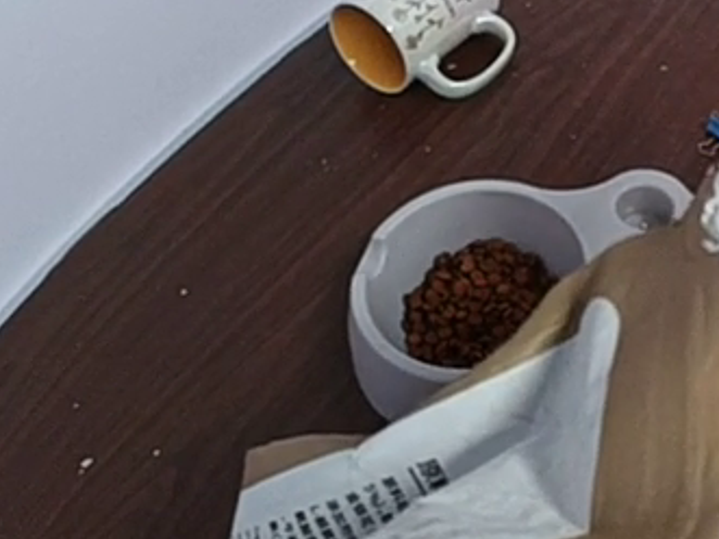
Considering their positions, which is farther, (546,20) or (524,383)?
(546,20)

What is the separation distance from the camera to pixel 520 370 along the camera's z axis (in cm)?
14.2

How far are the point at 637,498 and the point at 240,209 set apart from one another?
0.486m

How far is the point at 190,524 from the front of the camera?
0.404 meters

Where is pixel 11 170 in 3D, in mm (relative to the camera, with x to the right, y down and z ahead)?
(-284, -80, 549)

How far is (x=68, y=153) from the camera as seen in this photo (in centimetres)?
58.1

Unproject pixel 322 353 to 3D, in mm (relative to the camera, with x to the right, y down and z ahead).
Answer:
(-23, 51, 450)

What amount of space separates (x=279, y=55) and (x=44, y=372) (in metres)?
0.356

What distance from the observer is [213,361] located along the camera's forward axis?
47.1cm

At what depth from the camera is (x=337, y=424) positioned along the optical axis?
417 millimetres

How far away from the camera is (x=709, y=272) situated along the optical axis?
108mm

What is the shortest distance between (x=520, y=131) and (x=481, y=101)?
0.050 m

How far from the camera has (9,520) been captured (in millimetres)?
442

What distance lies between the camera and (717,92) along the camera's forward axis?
0.495m

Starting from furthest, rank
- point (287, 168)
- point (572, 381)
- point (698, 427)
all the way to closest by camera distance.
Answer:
point (287, 168), point (572, 381), point (698, 427)

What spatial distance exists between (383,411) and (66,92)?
0.372 meters

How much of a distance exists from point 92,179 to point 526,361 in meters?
0.542

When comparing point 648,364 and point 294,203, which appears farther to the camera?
point 294,203

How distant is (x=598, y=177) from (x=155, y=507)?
35.8 cm

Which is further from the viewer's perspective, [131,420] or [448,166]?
[448,166]

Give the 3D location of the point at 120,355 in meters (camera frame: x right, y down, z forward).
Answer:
(-0.170, 0.059, 0.498)

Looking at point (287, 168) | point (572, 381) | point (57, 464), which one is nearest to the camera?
point (572, 381)

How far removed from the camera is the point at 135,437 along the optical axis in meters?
0.452
